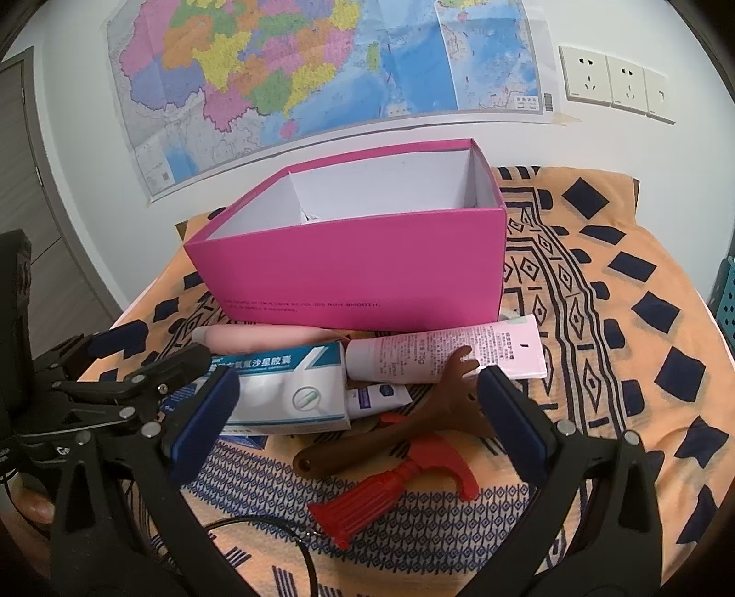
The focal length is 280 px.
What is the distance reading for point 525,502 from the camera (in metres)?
0.107

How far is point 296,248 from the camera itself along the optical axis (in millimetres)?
204

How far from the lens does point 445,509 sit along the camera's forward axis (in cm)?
12.2

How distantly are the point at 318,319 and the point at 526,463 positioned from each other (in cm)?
21.4

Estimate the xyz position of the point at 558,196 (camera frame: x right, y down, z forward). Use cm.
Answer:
(29.7, -13.5, 32.2)

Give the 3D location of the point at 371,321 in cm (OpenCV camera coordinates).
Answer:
(1.3, 2.7, 23.7)

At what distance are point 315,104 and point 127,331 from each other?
40.4 centimetres

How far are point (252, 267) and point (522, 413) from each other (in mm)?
223

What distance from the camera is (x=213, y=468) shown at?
6.70 inches

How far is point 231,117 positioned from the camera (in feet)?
1.372

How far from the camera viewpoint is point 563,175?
0.306m

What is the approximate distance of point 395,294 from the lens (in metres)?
0.208

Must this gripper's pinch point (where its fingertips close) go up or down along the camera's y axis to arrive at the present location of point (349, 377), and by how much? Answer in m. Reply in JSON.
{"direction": "down", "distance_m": 0.029}

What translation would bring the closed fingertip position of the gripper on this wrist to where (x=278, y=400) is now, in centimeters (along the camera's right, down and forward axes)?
(-5.2, 3.6, 4.0)

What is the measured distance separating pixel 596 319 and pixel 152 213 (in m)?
0.960

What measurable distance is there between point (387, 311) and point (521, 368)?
0.112 m

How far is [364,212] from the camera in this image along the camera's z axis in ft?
1.414

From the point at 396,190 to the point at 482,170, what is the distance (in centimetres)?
15.6

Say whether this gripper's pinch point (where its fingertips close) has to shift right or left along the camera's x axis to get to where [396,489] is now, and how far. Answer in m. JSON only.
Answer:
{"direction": "right", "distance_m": 0.022}

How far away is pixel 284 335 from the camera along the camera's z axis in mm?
222

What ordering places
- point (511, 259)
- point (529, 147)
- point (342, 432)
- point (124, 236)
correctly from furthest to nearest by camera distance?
point (124, 236)
point (529, 147)
point (511, 259)
point (342, 432)

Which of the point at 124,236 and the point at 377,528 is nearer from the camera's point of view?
the point at 377,528

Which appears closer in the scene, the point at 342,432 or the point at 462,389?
the point at 462,389

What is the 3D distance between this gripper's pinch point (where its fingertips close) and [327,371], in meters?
0.061

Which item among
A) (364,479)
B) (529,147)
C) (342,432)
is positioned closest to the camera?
(364,479)

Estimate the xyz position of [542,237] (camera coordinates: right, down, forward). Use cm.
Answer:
(24.1, -6.6, 30.5)
